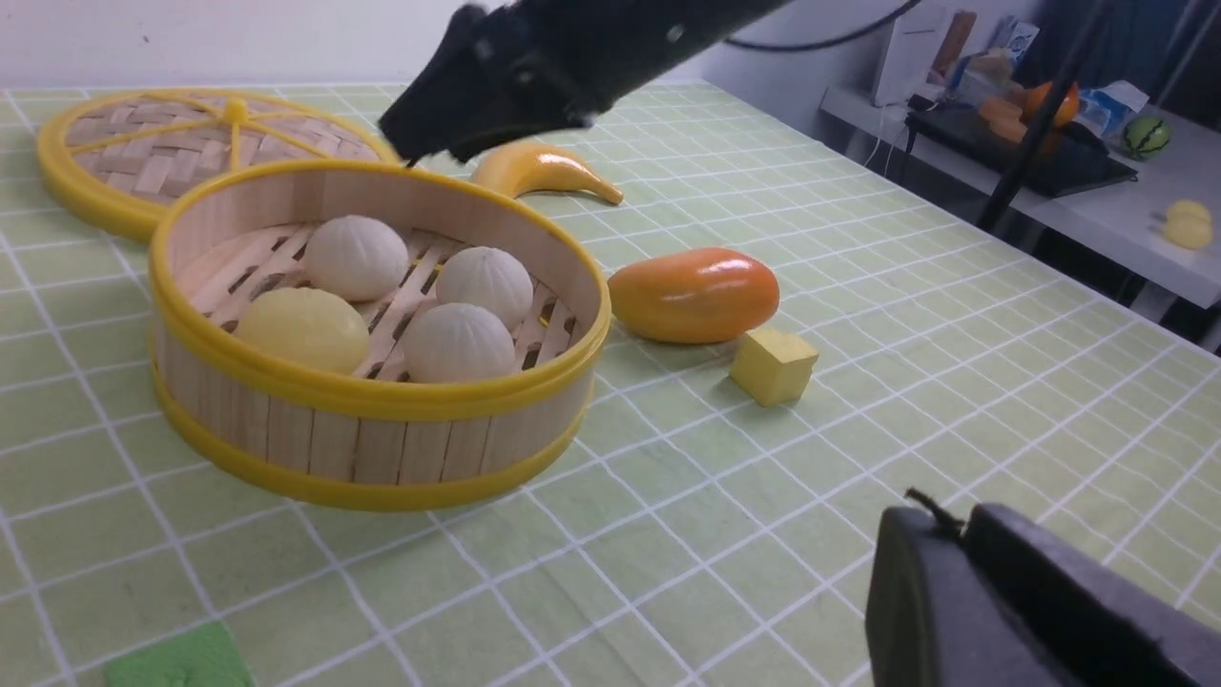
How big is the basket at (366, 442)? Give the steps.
Physical size: about 20.4 cm
Edges: (151, 335), (606, 335)
Apparent size = 606 - 151 = 455 px
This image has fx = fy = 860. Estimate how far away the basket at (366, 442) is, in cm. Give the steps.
Distance = focal length * physical size / apparent size = 860 * 20.4 / 455 = 38.6 cm
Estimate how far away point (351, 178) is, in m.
0.509
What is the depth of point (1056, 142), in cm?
129.3
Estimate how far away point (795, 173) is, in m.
0.900
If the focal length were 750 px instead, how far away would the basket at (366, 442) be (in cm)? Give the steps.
Distance = focal length * physical size / apparent size = 750 * 20.4 / 455 = 33.6 cm
